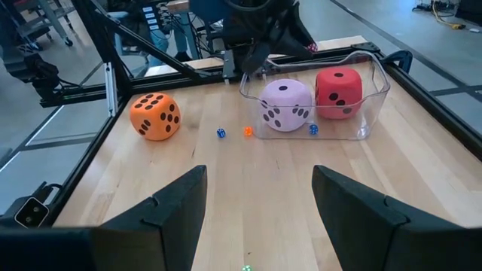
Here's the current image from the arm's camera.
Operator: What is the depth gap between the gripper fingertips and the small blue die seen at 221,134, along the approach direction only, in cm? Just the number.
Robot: 39.7
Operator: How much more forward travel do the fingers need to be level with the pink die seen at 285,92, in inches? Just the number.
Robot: 14.7
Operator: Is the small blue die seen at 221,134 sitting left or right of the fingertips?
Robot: left
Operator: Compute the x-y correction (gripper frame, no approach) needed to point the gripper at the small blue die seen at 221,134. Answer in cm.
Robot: 5.1 left / 13.0 down
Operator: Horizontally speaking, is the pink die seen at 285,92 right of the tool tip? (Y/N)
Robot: Y
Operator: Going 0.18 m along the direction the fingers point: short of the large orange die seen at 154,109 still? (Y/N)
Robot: Y
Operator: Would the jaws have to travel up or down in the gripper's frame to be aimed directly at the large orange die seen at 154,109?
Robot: down
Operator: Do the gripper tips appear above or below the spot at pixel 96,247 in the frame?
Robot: above
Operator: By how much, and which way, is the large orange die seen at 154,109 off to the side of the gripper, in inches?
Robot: 7.4 left
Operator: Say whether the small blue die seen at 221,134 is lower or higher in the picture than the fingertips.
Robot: higher
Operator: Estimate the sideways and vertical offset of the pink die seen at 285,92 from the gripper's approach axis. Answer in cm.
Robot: 7.5 right / 3.6 down
